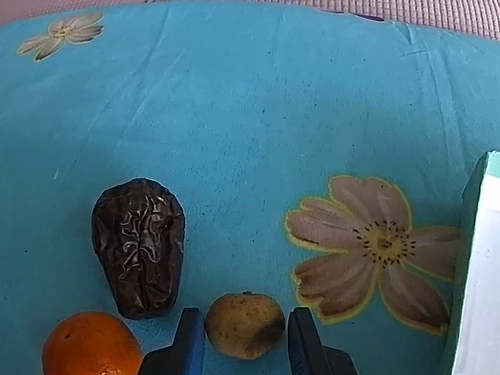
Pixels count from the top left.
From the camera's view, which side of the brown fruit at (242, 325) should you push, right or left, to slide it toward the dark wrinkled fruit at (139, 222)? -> Right
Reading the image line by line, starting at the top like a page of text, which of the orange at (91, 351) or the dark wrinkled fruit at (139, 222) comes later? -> The orange
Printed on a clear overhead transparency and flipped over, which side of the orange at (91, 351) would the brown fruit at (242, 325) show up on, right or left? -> Left
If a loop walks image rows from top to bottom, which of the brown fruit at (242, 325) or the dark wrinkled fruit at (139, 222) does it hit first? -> The dark wrinkled fruit
